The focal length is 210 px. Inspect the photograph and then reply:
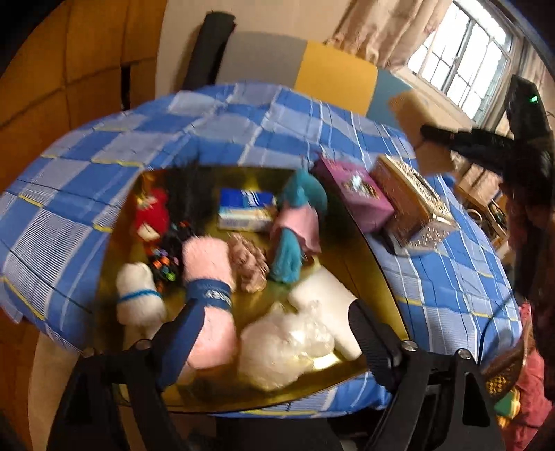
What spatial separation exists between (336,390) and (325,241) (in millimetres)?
193

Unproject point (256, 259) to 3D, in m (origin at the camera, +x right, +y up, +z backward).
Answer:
(-0.019, -0.017, -0.207)

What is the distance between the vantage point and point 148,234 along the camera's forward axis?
20.8cm

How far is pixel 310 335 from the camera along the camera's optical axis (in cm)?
16.5

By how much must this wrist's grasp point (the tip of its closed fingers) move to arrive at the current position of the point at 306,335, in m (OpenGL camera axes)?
(0.025, -0.043, -0.033)

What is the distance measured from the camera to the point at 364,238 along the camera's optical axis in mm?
238

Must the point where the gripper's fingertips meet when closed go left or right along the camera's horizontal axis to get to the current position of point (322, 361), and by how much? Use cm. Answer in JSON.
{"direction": "right", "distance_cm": 4.7}

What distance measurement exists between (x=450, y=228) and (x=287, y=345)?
0.336 m

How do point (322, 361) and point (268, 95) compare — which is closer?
point (322, 361)

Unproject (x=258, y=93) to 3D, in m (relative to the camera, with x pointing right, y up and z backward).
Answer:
(-0.061, 0.543, -0.641)

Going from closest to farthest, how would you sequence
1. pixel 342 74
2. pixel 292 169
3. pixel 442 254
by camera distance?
pixel 292 169, pixel 442 254, pixel 342 74

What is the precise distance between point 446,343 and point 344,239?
9.54 inches

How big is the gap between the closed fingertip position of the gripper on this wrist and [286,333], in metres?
0.047

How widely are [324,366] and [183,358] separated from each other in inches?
6.18

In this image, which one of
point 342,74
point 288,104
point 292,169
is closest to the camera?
point 292,169

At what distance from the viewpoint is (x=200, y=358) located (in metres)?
0.140

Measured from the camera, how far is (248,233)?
10.52 inches

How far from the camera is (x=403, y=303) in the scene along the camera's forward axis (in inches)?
10.01

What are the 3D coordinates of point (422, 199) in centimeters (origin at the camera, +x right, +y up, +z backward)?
(22.4, 6.5, -26.4)

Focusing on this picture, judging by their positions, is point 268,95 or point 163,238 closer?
point 163,238

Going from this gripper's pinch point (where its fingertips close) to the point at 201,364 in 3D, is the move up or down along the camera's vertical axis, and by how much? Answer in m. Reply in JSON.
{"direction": "down", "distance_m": 0.062}

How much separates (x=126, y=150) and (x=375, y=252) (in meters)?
0.529

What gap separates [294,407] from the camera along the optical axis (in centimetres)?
16.4

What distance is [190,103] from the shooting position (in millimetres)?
563

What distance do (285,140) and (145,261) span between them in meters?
0.432

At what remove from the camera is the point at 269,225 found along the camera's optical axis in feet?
0.860
